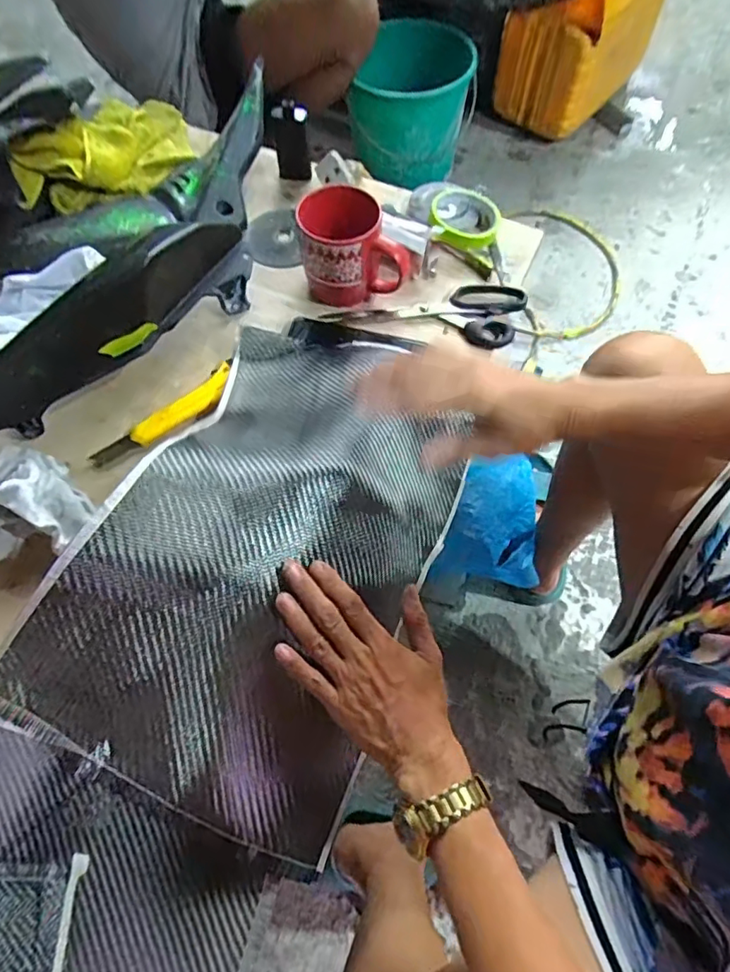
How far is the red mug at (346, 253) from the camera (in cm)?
62.2
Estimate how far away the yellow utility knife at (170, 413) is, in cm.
58.2
